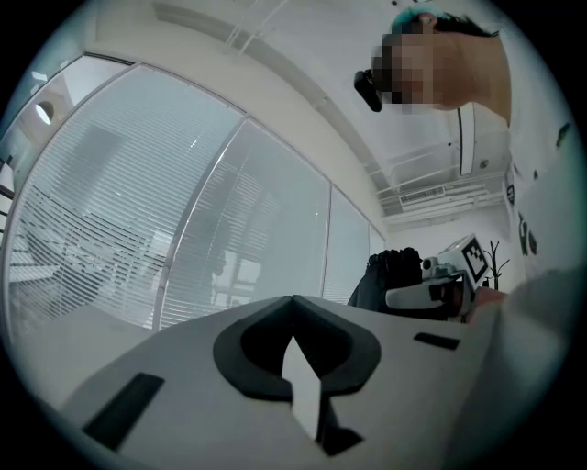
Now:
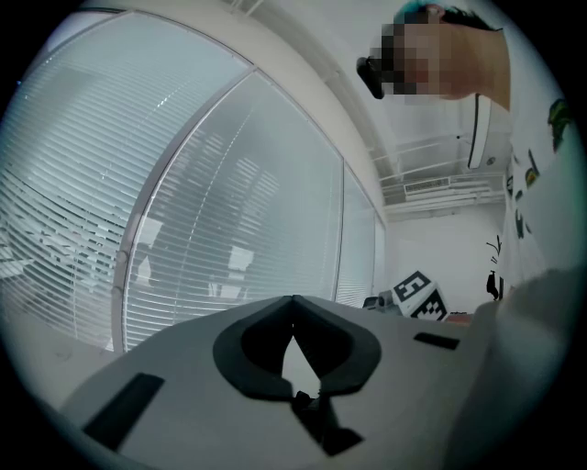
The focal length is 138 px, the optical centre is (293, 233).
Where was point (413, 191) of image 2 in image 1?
[409, 201]
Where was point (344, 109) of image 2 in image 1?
[336, 131]
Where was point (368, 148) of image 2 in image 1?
[362, 163]
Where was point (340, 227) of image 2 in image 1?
[326, 243]
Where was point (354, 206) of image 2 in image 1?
[343, 223]
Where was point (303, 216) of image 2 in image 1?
[289, 238]
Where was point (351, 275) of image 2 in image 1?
[339, 285]
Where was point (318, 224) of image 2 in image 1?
[304, 243]
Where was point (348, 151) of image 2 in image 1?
[338, 173]
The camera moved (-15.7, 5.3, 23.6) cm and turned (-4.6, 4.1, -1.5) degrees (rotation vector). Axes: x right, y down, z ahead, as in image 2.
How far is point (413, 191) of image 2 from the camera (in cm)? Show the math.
In image 1: (409, 201)
Lens distortion: too large to triangulate
Depth ≈ 210.9 cm
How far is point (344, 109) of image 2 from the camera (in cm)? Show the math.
In image 1: (336, 131)
Lens distortion: too large to triangulate
Depth ≈ 170.1 cm
